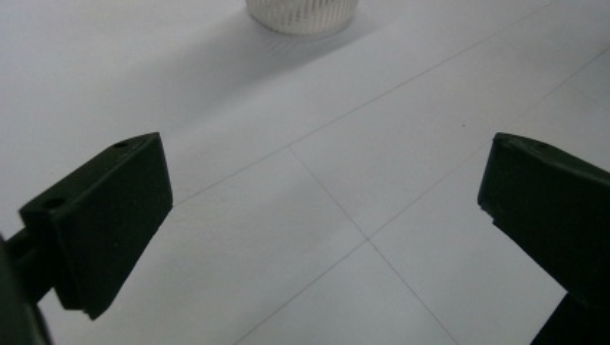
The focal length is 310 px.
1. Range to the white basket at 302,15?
0.295 m
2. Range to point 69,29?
0.284 m
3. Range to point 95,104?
0.244 m
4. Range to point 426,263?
0.209 m
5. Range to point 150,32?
0.295 m
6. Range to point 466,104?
0.298 m
